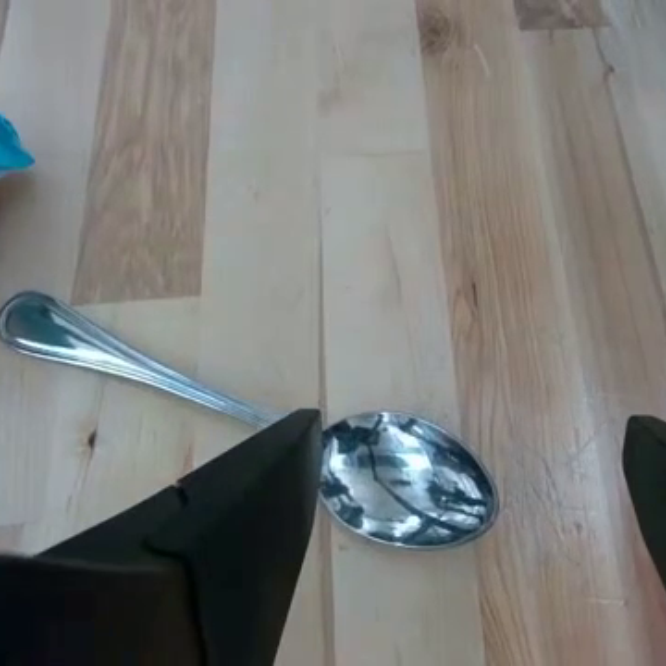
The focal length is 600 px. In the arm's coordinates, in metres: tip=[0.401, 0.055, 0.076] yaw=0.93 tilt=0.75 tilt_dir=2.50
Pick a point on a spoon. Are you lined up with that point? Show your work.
Spoon: at (385, 470)
Spot straight below the gripper: (457, 490)
Offset right in the picture ≈ -0.021 m
Offset up in the picture ≈ 0.007 m
Picture right, in the arm's axes = (cos(yaw), sin(yaw)) = (cos(0.93), sin(0.93)) = (0.598, 0.802)
Picture up, in the arm's axes = (-sin(yaw), cos(yaw)) = (-0.802, 0.598)
Move = offset right × picture right + offset up × picture up = -0.021 × (0.598, 0.802) + 0.007 × (-0.802, 0.598) = (-0.018, -0.013) m
Goal = tip + move = (0.401, 0.055) + (-0.018, -0.013) = (0.383, 0.042) m
Distance to move = √((-0.018)² + (-0.013)²) = 0.022 m
Lined up (within 0.02 m)? 0.022 ≥ 0.02, so no
